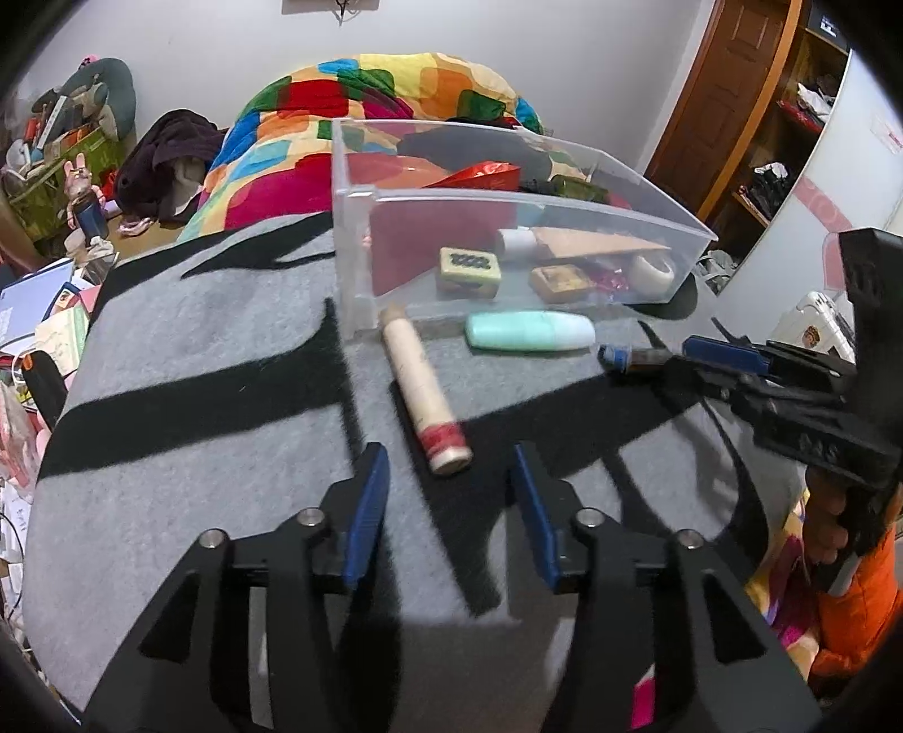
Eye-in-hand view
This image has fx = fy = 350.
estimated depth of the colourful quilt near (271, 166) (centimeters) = 41.8
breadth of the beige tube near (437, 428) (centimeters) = 1.5
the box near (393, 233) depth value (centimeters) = 12.5
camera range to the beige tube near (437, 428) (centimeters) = 12.6
